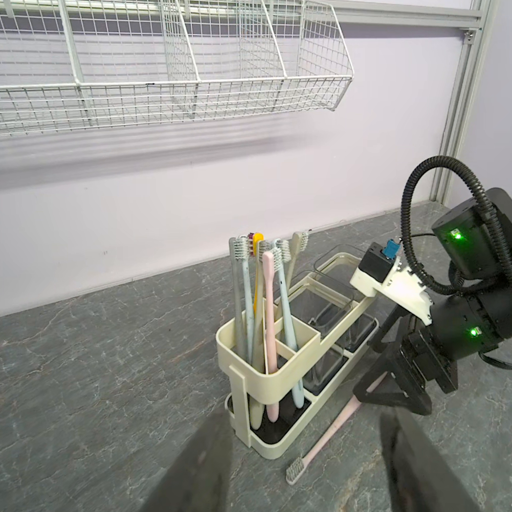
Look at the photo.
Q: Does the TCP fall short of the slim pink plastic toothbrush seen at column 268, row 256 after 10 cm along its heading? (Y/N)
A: Y
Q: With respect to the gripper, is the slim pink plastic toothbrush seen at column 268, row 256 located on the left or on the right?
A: left
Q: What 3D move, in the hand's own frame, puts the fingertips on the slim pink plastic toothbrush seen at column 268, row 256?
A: 2.8 cm to the left, 5.8 cm down and 19.1 cm forward
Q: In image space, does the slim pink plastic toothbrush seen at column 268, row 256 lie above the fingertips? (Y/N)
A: Y
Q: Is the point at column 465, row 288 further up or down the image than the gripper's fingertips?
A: up
